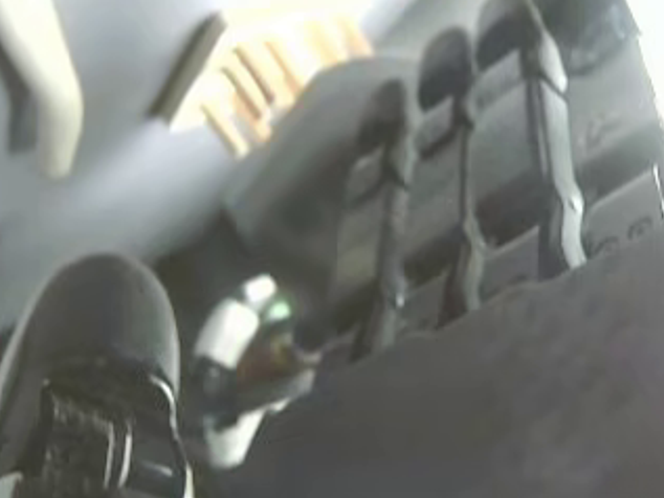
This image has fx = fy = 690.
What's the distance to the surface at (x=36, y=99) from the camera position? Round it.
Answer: 32 cm
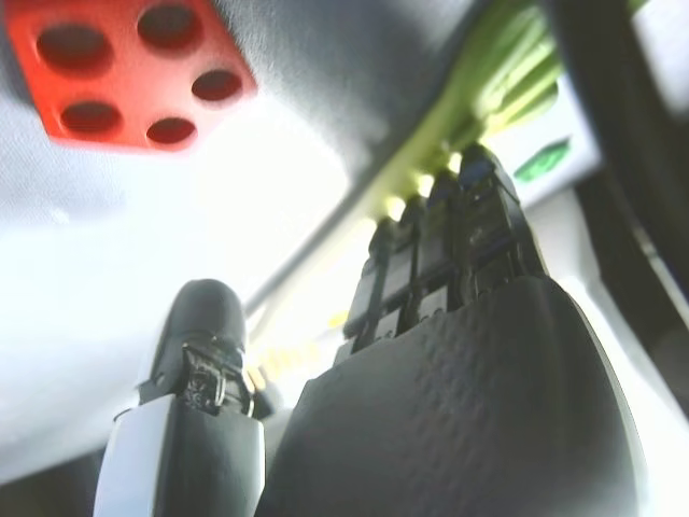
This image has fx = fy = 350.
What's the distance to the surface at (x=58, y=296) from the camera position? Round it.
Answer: 18 cm
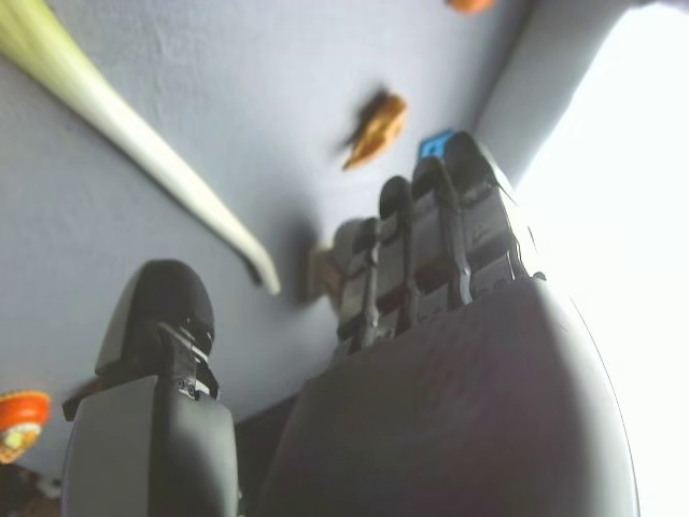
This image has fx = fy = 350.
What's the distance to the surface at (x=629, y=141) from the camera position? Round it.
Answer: 35 cm
